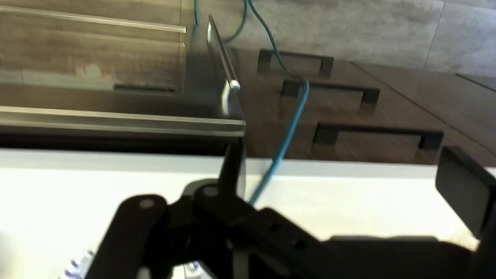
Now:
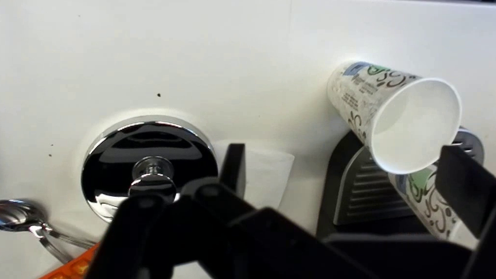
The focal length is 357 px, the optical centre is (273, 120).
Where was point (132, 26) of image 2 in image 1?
[340, 206]
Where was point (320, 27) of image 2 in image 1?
hidden
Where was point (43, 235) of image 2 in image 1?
out of view
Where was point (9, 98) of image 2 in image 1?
hidden
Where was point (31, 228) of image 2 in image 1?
out of view
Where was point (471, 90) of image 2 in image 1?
out of view
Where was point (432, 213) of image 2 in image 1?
out of view
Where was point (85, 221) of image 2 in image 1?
out of view
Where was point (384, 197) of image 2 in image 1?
out of view
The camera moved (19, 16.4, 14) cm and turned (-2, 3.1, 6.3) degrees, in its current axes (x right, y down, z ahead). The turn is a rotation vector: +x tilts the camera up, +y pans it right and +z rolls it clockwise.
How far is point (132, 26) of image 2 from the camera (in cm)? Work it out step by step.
In image 1: (340, 206)
Lens distortion: small
With the camera's turn undone = (340, 206) rotated by (2, -3.1, -6.3) degrees = (328, 186)
Disparity in x = 328 - 132 = 196 px
Pixels from centre = 328 - 273 = 55 px
Depth = (focal length · move right - pixels from centre · move ahead) / disparity = (357 · 19 - 55 · 14) / 196 = (6783 - 770) / 196 = 6013 / 196 = 30.7 cm
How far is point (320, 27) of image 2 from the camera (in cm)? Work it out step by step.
In image 1: hidden, so can't triangulate
Depth by eye ≈ 35.7 cm
